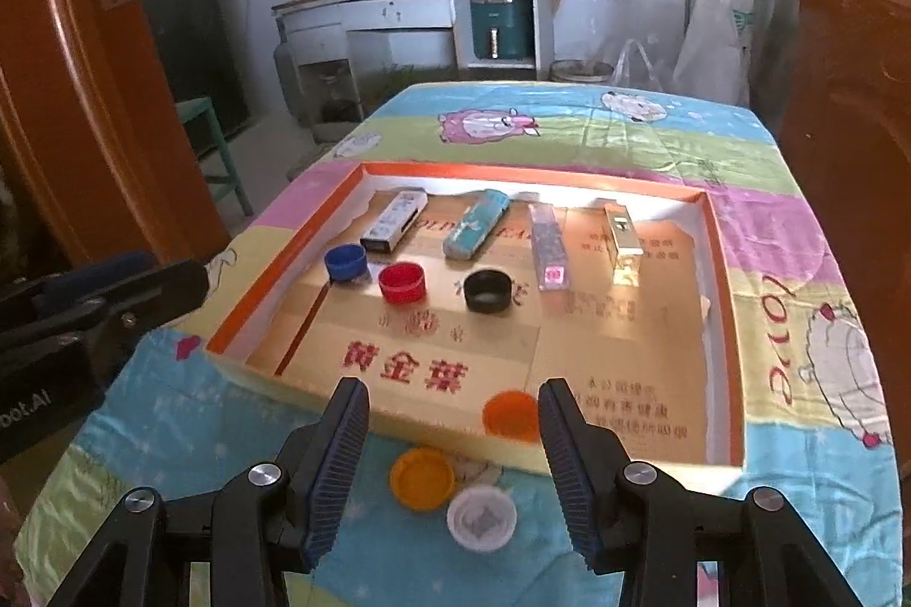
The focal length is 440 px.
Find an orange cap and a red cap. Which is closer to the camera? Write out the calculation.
Orange cap: pixel (422, 479), depth ≈ 19.5 cm
Red cap: pixel (402, 279), depth ≈ 29.5 cm
Depths: 19.5 < 29.5
Answer: orange cap
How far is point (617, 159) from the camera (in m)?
0.412
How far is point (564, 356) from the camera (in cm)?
24.4
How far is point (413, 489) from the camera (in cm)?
19.3
